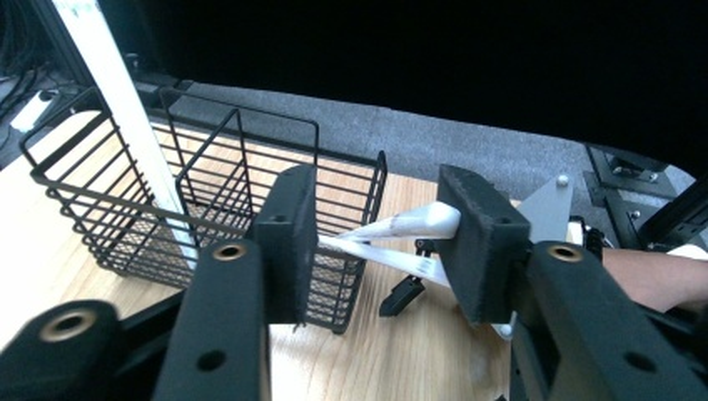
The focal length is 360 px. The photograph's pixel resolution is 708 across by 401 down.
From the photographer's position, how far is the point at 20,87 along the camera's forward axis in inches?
56.68

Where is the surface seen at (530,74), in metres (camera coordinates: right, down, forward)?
(0.500, -0.359, 1.023)

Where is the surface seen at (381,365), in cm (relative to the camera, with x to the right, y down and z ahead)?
(2.2, 12.9, 28.5)

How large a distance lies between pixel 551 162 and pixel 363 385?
147.6 cm

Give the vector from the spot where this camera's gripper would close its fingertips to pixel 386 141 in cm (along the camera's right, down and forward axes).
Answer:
(12.0, -24.0, 134.0)

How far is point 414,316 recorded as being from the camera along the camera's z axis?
314 mm

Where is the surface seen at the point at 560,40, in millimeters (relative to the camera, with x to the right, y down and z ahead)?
(536, -415, 935)

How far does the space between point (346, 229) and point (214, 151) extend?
192 mm

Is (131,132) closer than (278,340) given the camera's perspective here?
Yes

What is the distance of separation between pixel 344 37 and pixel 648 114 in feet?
3.068

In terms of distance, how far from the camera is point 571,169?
1466mm

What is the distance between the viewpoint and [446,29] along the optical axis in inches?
37.30

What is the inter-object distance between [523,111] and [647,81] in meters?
0.314

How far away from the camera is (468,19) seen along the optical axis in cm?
92.0

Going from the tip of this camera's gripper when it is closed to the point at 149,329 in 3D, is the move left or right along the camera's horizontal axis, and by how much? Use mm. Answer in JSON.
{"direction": "left", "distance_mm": 49}

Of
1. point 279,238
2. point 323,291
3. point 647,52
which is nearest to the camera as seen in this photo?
point 279,238

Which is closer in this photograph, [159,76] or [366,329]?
[366,329]

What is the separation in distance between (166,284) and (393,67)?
925 mm

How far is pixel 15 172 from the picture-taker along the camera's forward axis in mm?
373

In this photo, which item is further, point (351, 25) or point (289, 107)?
point (289, 107)

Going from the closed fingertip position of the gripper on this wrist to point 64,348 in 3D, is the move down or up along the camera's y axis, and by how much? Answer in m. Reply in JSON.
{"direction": "down", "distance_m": 0.020}

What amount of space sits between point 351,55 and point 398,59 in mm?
134

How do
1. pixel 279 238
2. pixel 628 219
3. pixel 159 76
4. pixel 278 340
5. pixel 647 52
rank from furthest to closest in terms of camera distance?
pixel 159 76 > pixel 628 219 > pixel 647 52 > pixel 278 340 > pixel 279 238

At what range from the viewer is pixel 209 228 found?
0.199m

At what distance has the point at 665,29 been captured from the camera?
87.5 cm

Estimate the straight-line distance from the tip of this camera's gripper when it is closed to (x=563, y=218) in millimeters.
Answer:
126

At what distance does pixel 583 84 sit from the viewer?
3.369ft
